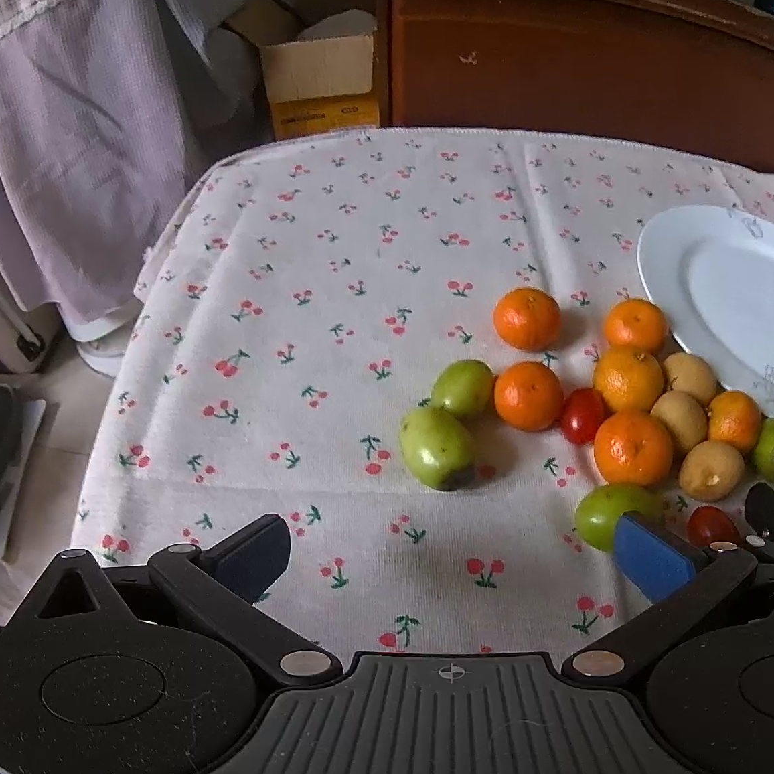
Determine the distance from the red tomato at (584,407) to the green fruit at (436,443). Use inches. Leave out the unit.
2.6

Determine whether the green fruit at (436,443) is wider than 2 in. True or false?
false

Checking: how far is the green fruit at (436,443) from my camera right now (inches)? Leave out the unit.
7.2

